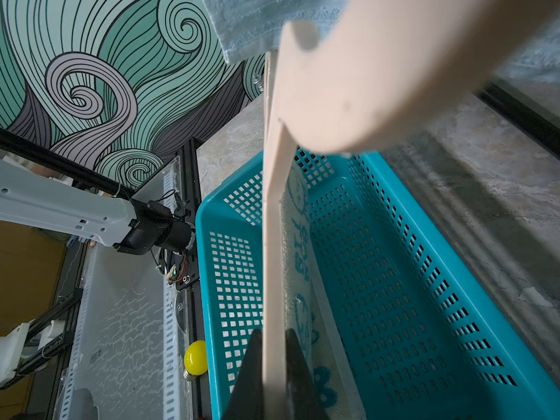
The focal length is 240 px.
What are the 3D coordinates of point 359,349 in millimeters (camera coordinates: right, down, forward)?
(95, 156, 291)

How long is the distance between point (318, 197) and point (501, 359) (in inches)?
10.60

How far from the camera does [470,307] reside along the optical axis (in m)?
0.179

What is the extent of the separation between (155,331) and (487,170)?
59.6 centimetres

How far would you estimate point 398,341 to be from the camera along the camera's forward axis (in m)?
0.274

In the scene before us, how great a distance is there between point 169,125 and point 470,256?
26.80 inches

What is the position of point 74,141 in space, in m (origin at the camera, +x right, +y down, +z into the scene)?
(-0.535, -0.166, 0.583)

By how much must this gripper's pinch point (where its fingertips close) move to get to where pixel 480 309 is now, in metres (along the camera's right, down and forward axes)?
(0.143, 0.015, 0.077)

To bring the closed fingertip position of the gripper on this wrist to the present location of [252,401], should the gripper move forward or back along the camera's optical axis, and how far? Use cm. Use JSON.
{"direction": "back", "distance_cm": 3.4}

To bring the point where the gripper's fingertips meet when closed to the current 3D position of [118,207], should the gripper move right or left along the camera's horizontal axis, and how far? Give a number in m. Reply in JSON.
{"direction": "left", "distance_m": 0.263}

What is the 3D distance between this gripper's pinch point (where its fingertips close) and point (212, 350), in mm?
214

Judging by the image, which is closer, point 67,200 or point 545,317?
point 545,317

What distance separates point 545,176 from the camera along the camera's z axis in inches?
10.46

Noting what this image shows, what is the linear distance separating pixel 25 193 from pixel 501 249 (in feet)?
1.789

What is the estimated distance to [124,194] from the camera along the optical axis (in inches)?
29.00

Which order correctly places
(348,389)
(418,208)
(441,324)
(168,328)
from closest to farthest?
1. (418,208)
2. (441,324)
3. (348,389)
4. (168,328)

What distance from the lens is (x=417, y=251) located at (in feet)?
0.771

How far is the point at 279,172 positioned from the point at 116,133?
69.6cm

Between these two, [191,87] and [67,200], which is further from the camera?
[191,87]

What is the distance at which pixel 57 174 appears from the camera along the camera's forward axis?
62.1 centimetres

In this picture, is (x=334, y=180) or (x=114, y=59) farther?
(x=114, y=59)

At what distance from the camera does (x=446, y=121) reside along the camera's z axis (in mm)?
338

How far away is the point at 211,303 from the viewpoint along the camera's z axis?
0.978ft

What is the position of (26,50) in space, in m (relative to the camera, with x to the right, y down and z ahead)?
(-0.495, -0.290, 0.431)

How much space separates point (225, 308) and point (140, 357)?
303 millimetres

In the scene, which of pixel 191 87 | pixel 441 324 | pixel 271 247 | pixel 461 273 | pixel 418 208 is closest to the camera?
pixel 271 247

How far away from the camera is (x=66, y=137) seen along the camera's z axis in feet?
1.866
